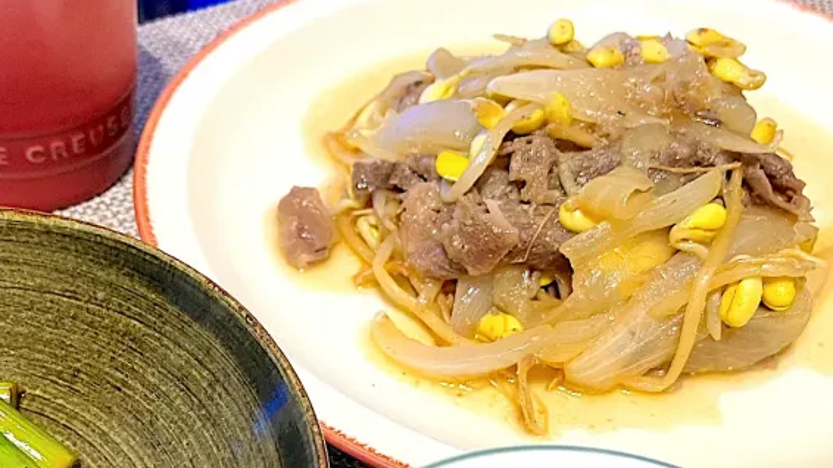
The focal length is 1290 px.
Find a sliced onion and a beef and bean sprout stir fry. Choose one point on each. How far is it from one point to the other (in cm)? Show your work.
Sliced onion: pixel (479, 351), depth ≈ 32.8 cm
Beef and bean sprout stir fry: pixel (571, 218), depth ≈ 33.2 cm
Offset in the image plane ≈ 4.2 cm
Depth offset = 33.2 − 32.8 = 0.4 cm
Distance = √(offset in the image plane² + depth offset²) = √(4.2² + 0.4²) = 4.2 cm
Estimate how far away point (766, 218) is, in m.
0.34
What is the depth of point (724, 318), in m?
0.33
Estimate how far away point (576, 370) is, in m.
0.33
